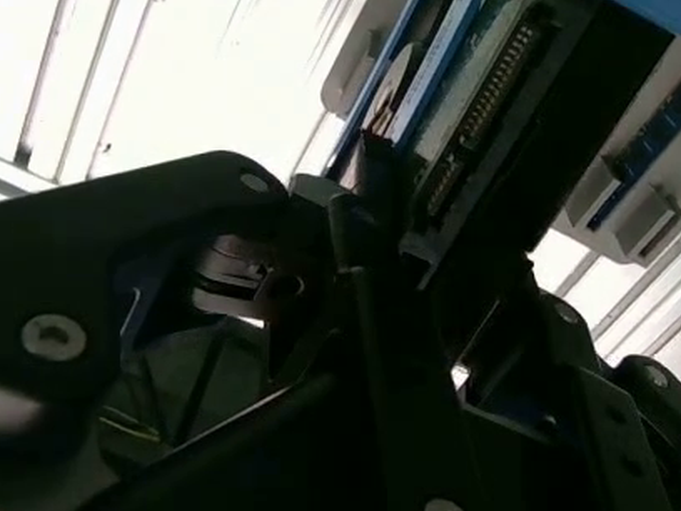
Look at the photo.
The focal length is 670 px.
1. Checking: how far is the surface at (646, 364) from the surface at (2, 55)? (in centimeters)
36
2. Which of the surface at (132, 22) and the surface at (181, 278) is at the front, depth-wise?
surface at (181, 278)
3. From this vantage point, how far off is the surface at (311, 430)? (in centimeters)
8
4. what is distance of the surface at (146, 224) to the camera
(in centimeters)
9
5. Estimate the camera's range to the surface at (2, 55). (in centimeters)
36
6. I'm trying to tell which is farther from the camera, the surface at (646, 364) or the surface at (661, 144).
surface at (661, 144)
7. Quick check: how far is the surface at (181, 278) from the surface at (661, 144)? (in centimeters)
29
